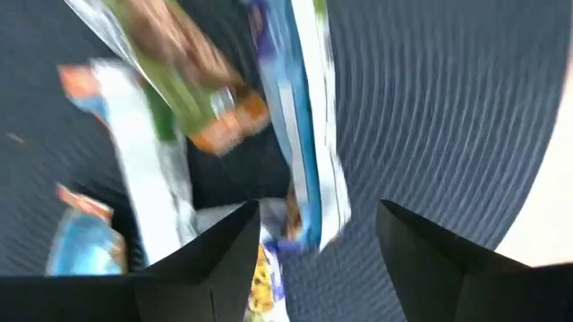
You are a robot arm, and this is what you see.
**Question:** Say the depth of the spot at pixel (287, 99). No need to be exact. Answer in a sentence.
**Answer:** Seen from the camera, the spot at pixel (287, 99) lies at a depth of 11 cm.

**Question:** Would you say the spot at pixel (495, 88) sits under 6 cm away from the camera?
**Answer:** Nope.

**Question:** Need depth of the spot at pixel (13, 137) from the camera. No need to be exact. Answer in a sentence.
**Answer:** The spot at pixel (13, 137) appears at a camera distance of 13 cm.

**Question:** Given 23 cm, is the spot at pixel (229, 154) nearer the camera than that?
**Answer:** Yep.

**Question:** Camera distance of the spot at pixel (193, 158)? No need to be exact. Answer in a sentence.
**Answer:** The distance between the camera and the spot at pixel (193, 158) comes out to 14 cm.

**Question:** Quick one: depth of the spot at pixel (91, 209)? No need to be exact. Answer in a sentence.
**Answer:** The z-distance from the camera to the spot at pixel (91, 209) is 13 cm.

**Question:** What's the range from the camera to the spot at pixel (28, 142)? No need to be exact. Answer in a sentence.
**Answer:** The distance between the camera and the spot at pixel (28, 142) comes out to 13 cm.

